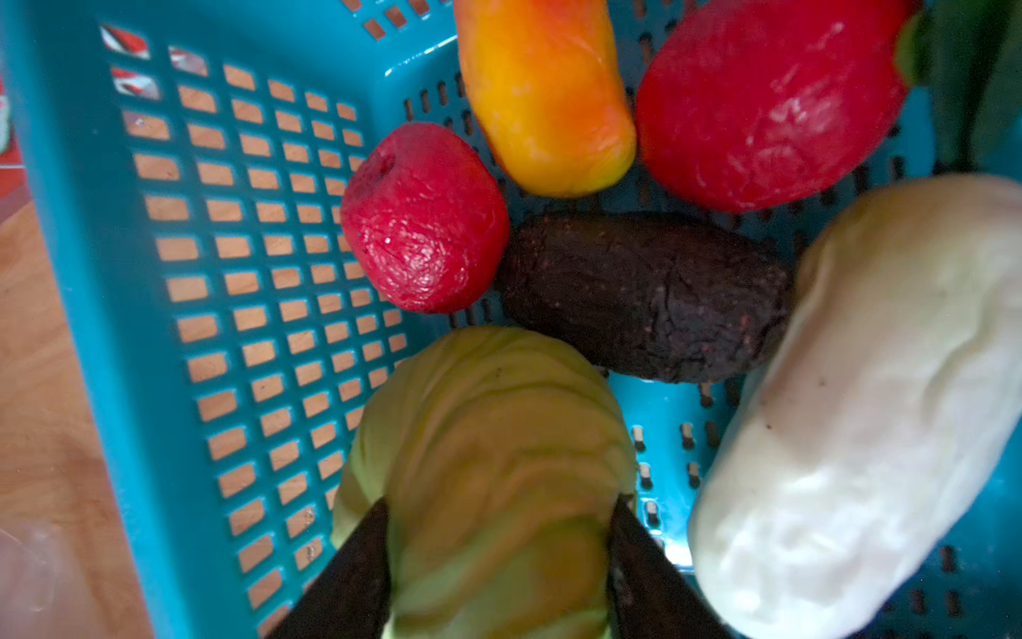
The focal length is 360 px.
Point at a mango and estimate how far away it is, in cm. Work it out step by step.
Pixel: (544, 93)
Opposite edges: (472, 108), (619, 75)
Span in the image = sqrt((619 - 472)^2 + (108 - 75)^2) = 151 px
Real span: about 4.5 cm
Depth = focal length * real span / span in the image = 360 * 4.5 / 151 = 10.7 cm
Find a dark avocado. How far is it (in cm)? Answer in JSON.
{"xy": [648, 293], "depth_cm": 9.7}
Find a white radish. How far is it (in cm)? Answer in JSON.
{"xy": [863, 443], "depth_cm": 8.4}
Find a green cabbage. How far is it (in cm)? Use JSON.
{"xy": [486, 443], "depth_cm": 7.8}
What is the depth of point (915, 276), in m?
0.078
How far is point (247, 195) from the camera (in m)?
0.115
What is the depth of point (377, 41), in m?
0.148
